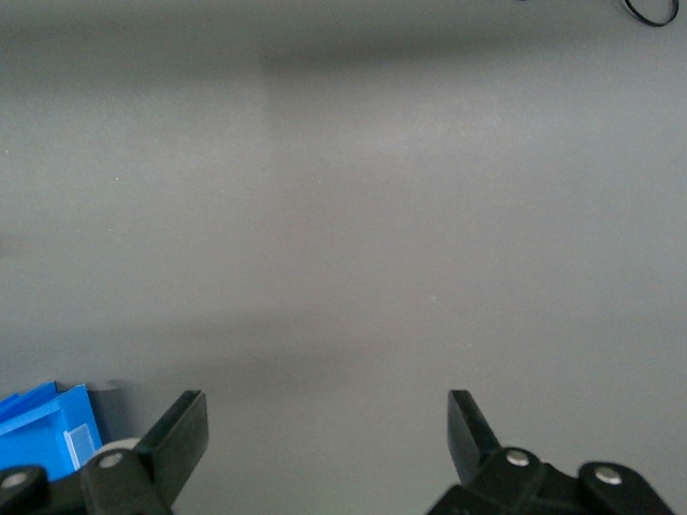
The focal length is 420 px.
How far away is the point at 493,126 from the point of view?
535 mm

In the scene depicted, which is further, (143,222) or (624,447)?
(624,447)

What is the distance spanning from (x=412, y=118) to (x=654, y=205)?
344 mm

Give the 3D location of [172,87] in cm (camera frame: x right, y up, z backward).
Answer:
(-22.4, 22.1, -53.0)

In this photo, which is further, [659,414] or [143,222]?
[659,414]

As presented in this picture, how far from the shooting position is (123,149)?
1.778ft

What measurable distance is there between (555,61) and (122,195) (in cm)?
58.9

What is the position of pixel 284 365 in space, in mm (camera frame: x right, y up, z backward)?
(-87, -150, -587)

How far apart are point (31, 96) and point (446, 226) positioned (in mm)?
566

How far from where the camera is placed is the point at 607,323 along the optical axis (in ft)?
1.886

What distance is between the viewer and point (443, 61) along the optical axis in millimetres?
523

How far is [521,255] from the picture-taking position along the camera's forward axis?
1.840 ft

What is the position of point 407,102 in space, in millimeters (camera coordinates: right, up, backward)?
(78, 201, -531)

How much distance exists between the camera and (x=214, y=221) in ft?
1.824

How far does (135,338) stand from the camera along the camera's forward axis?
22.92 inches

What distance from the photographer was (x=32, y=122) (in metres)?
0.537

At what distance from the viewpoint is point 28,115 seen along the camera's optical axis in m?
0.536

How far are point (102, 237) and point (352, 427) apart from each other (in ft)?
1.439

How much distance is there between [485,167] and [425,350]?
26.1 centimetres

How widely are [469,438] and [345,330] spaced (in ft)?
1.520

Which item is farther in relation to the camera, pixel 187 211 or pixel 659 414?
pixel 659 414
